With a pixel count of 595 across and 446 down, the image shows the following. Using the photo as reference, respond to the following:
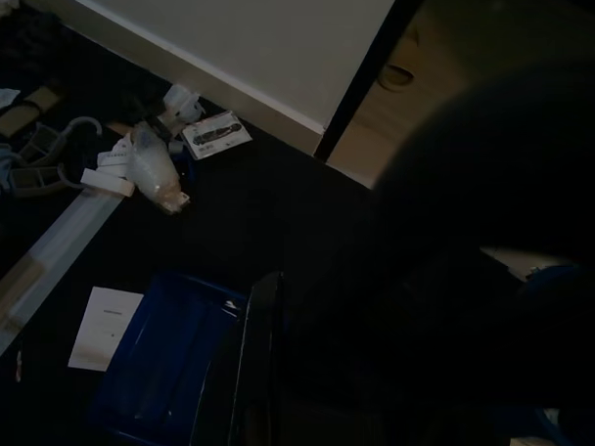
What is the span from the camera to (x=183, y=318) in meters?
0.637

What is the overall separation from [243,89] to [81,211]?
363 mm

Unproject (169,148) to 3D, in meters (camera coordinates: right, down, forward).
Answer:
(-0.238, -0.139, 0.729)

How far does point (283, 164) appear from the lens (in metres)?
0.804

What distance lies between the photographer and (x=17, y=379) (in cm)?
55.2

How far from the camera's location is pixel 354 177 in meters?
0.839

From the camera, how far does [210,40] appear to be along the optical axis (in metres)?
0.693

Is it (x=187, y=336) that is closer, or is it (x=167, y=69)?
(x=187, y=336)

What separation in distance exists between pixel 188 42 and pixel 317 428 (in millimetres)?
775

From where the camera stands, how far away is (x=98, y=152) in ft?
2.303

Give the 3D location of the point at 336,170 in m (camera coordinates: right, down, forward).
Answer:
(0.080, -0.110, 0.832)

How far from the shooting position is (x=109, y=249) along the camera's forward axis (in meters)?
0.648

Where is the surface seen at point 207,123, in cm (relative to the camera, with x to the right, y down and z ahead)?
(-17.7, -19.6, 77.6)

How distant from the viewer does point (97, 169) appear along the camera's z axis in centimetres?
68.5

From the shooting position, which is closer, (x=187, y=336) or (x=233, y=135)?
(x=187, y=336)

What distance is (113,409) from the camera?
1.863ft

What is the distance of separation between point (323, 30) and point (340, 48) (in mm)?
36

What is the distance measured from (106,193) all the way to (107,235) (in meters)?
0.078

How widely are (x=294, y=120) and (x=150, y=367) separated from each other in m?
0.497

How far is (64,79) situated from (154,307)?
47.7cm
